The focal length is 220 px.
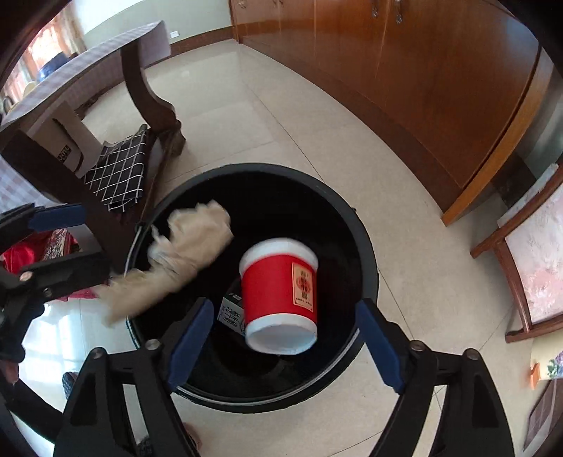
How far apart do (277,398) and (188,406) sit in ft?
1.126

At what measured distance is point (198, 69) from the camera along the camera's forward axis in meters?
1.082

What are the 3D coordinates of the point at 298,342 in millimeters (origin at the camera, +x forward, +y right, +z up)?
(170, 13, -85)

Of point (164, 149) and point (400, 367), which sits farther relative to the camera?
point (164, 149)

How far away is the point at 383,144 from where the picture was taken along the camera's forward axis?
1.941 feet

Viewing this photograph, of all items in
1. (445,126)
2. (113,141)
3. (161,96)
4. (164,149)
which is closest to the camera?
(445,126)

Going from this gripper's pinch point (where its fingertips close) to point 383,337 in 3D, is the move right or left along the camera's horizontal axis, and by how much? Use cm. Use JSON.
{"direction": "right", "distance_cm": 4.0}

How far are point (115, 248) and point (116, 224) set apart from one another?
0.045 m

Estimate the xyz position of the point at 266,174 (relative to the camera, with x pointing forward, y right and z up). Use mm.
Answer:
(227, -18, 74)

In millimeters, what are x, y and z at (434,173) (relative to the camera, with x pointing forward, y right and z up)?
(446, 397, 181)

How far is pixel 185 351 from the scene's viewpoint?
0.254ft

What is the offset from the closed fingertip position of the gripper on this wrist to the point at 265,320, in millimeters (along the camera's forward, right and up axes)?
(27, -15, -22)

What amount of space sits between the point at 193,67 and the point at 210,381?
1.855 m

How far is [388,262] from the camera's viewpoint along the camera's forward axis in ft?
1.398

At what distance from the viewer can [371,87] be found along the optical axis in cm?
49.8

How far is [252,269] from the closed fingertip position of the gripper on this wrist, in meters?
0.064

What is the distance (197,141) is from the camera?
63.9 cm

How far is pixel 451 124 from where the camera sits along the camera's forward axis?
1.037ft

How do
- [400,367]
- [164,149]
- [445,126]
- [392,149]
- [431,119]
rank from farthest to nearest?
[392,149]
[164,149]
[431,119]
[445,126]
[400,367]

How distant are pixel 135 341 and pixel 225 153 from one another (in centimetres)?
57.5

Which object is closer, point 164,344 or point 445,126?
point 164,344

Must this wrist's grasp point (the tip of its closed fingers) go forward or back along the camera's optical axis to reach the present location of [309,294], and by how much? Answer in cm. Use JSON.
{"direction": "forward", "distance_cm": 4.5}

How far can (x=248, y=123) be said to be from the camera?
66.1cm

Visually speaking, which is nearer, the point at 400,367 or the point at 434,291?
the point at 400,367

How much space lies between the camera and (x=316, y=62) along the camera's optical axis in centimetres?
67.0

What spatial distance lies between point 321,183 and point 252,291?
4.94 inches

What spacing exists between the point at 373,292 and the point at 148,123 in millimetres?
706
